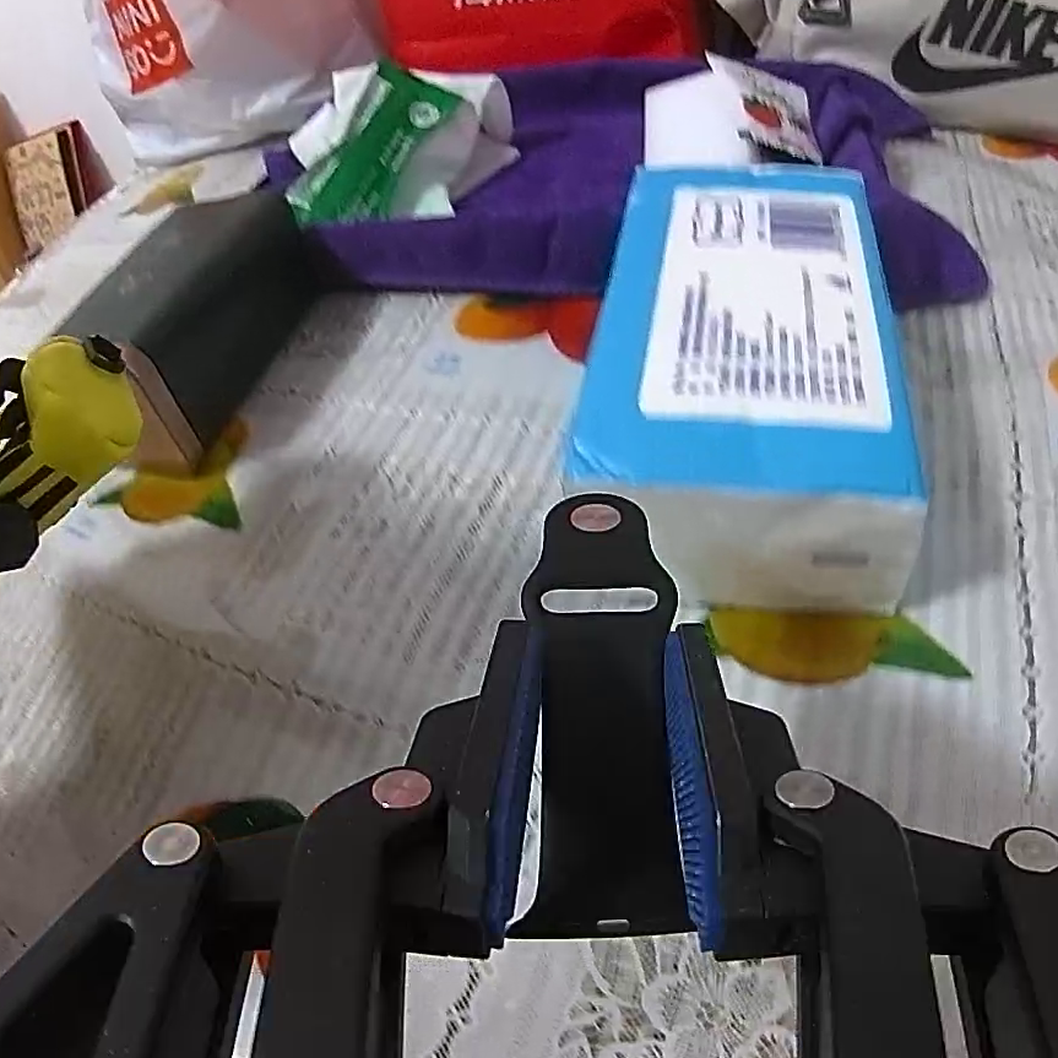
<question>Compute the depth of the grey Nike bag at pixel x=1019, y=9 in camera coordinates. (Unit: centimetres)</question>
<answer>34.4 cm or so.</answer>
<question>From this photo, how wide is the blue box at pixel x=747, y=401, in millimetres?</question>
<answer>Probably around 85 mm.</answer>
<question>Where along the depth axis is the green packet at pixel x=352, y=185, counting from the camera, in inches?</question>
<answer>13.7 in or so.</answer>
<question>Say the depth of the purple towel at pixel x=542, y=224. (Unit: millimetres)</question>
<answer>301 mm.</answer>
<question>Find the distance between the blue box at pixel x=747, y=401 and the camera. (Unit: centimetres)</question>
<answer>Depth: 18.5 cm.</answer>
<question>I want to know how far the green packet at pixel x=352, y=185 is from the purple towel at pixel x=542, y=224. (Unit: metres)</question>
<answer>Close to 0.118 m.</answer>
